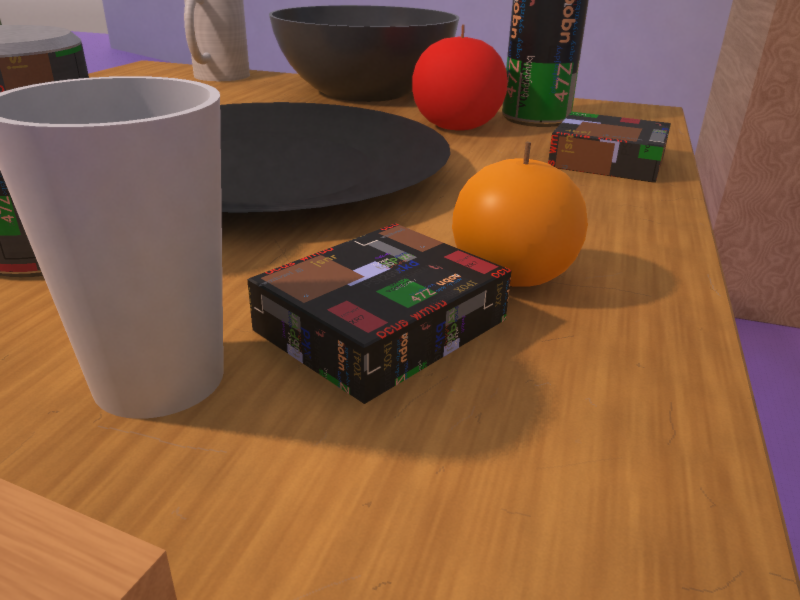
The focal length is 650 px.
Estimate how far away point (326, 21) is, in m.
0.757
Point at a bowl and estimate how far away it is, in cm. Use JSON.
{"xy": [359, 49], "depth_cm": 60.9}
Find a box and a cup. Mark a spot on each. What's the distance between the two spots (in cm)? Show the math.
Box: at (609, 146), depth ≈ 47.7 cm
Cup: at (125, 229), depth ≈ 19.4 cm
Gap across the image ≈ 25.2 cm
Depth gap = 47.7 − 19.4 = 28.3 cm
Distance = √(gap across the image² + depth gap²) = √(25.2² + 28.3²) = 37.9 cm
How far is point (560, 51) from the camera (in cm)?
57.3
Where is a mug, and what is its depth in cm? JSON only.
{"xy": [217, 39], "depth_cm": 73.6}
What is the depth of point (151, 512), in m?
0.199
